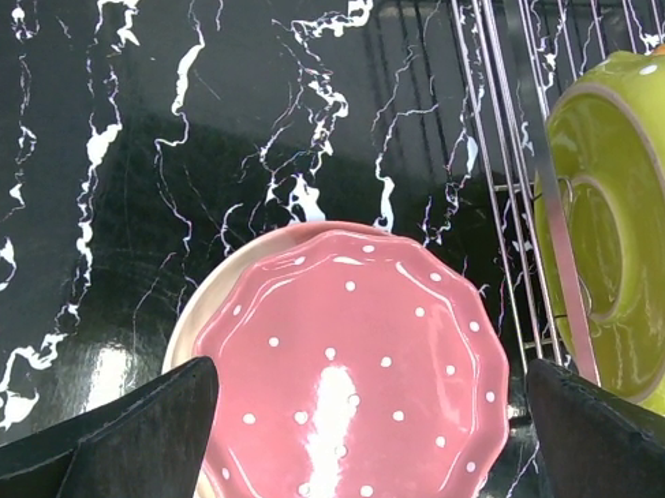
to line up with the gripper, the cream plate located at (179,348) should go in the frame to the right.
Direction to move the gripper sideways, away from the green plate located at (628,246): left.
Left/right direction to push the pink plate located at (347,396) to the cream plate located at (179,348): left.
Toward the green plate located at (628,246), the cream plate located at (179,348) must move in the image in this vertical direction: up.
